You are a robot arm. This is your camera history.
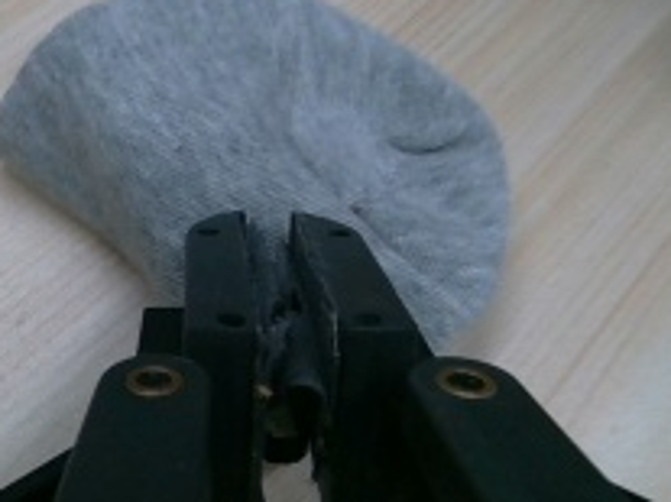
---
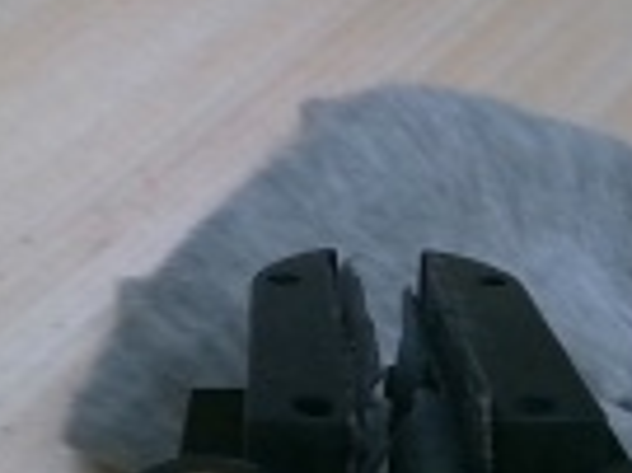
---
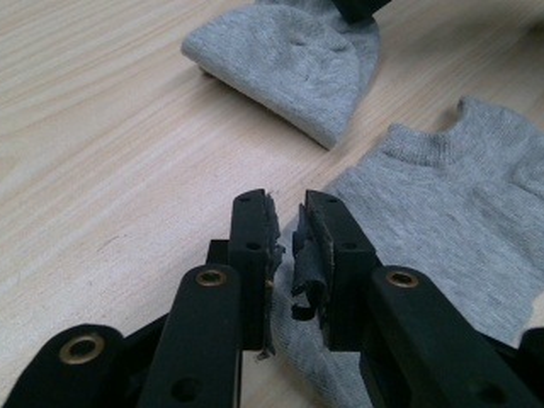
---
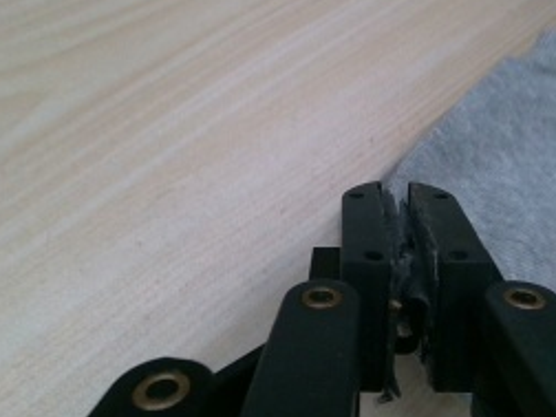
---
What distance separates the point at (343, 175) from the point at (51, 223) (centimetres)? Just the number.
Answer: 9
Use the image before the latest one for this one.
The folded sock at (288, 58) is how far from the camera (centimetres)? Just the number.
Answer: 17
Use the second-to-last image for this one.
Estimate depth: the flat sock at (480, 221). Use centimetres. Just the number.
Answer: 15
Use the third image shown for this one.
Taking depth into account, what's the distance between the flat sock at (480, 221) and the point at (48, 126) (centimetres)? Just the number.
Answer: 19
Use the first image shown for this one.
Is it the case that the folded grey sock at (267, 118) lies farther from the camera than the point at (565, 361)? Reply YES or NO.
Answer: NO.
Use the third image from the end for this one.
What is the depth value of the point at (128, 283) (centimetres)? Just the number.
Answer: 14
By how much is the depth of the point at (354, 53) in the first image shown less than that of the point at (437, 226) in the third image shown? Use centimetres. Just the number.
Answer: 3
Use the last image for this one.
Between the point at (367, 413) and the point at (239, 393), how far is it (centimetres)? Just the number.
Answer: 6
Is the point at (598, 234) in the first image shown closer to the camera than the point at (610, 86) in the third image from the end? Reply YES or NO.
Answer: YES.
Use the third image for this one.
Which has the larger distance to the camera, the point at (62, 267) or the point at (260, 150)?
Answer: point at (260, 150)
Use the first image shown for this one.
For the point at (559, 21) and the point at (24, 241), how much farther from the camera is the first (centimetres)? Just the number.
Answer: 5
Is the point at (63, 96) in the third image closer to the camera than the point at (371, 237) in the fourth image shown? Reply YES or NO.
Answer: NO.
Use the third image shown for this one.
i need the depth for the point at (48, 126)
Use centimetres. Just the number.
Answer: 16
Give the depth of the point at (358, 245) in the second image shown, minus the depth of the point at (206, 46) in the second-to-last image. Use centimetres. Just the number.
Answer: -4
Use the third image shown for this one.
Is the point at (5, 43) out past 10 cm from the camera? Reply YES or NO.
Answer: YES.
